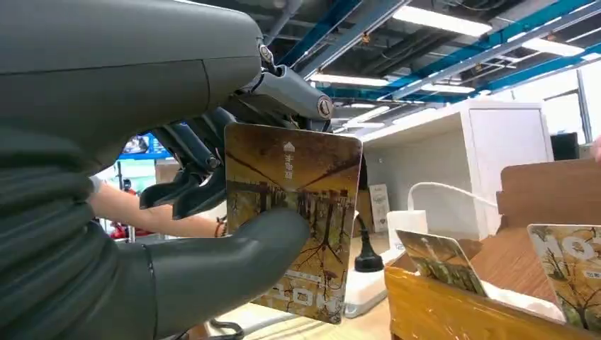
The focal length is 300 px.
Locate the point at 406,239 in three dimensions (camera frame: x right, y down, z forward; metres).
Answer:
(0.072, 0.048, 0.213)

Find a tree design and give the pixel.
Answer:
(325,237)

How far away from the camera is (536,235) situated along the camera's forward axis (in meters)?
0.14

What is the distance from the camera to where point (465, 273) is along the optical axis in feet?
0.59

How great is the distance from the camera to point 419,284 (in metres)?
0.22

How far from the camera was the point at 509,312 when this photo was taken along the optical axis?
6.28 inches

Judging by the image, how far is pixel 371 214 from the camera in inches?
33.32

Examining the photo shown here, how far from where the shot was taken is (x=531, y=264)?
10.01 inches

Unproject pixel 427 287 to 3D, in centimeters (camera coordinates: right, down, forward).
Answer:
(8.7, 8.2, 21.3)

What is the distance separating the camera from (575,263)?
0.13 m

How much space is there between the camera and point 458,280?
19.0cm
